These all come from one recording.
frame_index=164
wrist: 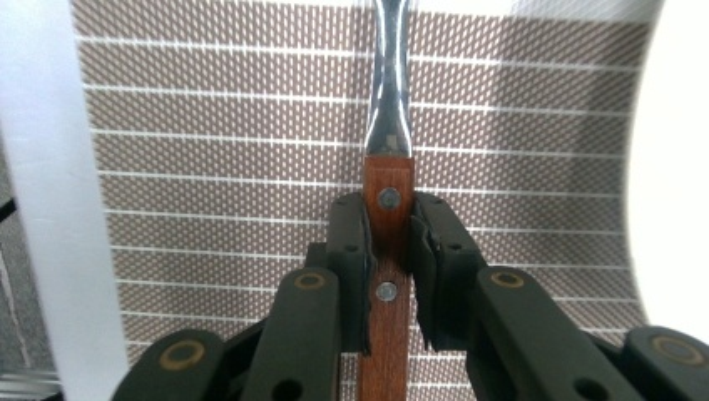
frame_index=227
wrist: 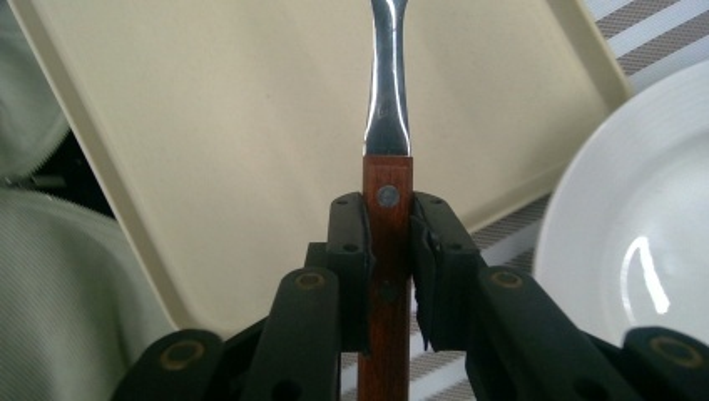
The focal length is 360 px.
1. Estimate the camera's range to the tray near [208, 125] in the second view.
Roughly 20.8 centimetres.
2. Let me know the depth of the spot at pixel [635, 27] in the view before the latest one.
Roughly 10.2 centimetres.
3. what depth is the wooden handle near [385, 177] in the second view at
Roughly 9.3 centimetres.
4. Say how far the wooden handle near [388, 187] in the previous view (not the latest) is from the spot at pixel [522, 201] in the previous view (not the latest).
Roughly 5.4 centimetres.
